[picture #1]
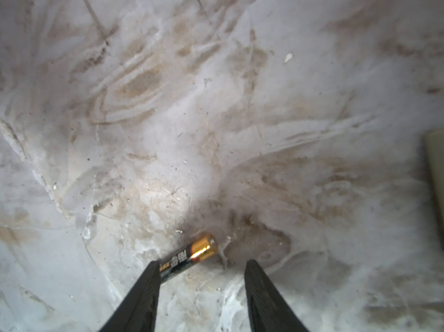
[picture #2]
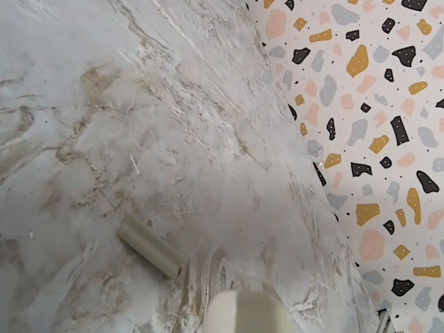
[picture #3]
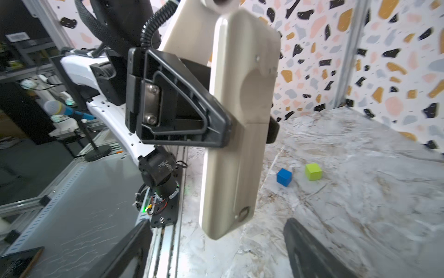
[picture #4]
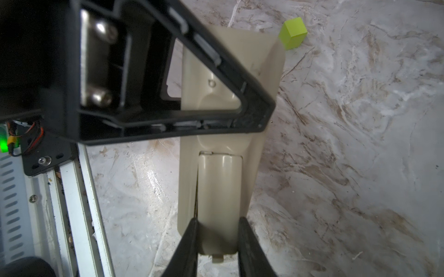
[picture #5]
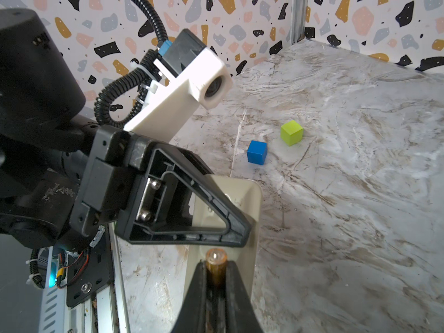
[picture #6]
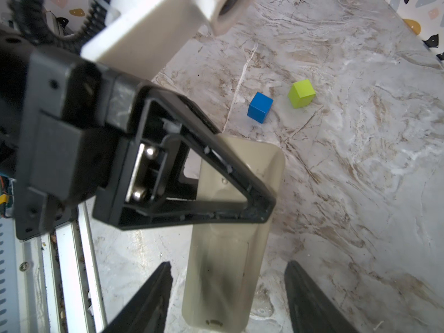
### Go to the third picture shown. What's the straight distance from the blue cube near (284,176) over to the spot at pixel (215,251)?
Somewhere around 24.0 cm.

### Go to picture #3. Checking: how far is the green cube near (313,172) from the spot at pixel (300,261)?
Best guess: 39.5 cm.

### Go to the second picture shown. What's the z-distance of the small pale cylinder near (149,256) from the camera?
29.8 cm, roughly.

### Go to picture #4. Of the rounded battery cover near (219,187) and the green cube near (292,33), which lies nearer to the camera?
The nearer one is the rounded battery cover.

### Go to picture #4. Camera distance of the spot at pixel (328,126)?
Maybe 24.9 cm.

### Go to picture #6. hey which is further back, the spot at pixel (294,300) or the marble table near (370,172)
The marble table near (370,172) is further away.

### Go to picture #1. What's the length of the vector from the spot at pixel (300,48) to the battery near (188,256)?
Looks like 10.9 cm.

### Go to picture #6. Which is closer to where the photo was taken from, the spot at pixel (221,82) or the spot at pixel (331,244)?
The spot at pixel (331,244) sits closer.

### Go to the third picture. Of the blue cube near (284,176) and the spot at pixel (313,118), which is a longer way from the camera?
The spot at pixel (313,118).

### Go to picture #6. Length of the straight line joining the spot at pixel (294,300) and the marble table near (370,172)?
roughly 30.1 cm

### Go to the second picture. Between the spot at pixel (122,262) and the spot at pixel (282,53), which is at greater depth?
The spot at pixel (282,53), it's more distant.

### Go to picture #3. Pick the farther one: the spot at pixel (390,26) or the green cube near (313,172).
Farther: the spot at pixel (390,26)

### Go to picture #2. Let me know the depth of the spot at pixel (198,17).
The camera is 57.8 cm from the spot at pixel (198,17).

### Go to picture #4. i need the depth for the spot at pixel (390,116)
Looks like 25.3 cm.

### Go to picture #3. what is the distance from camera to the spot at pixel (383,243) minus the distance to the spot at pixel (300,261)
Roughly 21.5 cm farther from the camera.

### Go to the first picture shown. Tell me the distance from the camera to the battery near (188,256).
Roughly 10.2 cm from the viewpoint.

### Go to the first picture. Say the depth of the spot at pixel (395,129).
I'd estimate 8.6 cm.

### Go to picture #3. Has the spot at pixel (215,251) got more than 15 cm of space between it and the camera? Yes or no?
yes

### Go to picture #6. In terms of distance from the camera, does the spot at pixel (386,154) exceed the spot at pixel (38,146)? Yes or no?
yes

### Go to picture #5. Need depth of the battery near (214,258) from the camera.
Somewhere near 8.8 cm.

